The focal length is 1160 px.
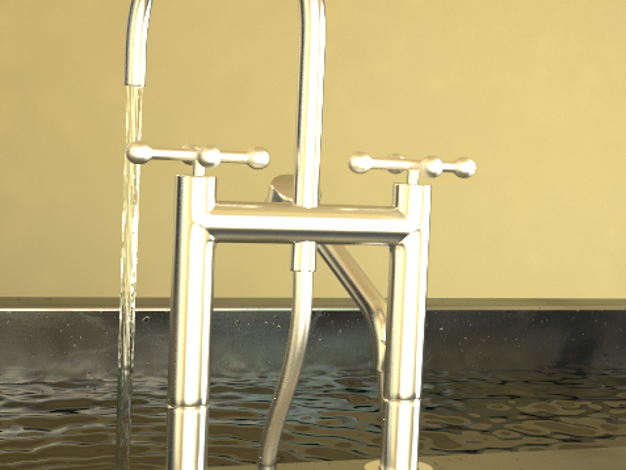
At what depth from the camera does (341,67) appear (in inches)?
169

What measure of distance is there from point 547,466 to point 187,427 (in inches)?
11.7

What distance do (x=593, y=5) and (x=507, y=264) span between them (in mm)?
1081

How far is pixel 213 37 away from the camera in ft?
13.6

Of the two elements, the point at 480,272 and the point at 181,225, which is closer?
the point at 181,225

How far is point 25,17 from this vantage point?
4.00 metres

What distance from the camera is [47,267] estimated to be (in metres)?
4.09

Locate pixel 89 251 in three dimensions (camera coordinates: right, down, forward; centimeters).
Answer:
(-76, 6, 412)

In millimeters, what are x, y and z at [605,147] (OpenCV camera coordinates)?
(1172, -351, 4577)

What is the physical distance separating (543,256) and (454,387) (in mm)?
2839

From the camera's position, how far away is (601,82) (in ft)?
14.9

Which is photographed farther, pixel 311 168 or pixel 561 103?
pixel 561 103

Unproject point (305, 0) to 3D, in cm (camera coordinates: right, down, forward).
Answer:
(-1, -17, 85)

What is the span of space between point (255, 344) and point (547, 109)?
2.94 m

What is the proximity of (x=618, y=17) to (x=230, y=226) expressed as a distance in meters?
4.01

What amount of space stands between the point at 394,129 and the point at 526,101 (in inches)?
21.9

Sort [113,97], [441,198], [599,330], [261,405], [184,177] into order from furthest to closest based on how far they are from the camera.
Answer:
[441,198] → [113,97] → [599,330] → [261,405] → [184,177]

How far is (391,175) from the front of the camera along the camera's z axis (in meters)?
4.36

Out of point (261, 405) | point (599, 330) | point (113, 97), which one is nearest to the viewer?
point (261, 405)

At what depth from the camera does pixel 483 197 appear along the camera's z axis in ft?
14.6

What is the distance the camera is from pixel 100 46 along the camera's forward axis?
13.3 feet

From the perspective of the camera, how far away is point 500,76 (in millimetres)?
4439

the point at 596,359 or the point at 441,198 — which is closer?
the point at 596,359
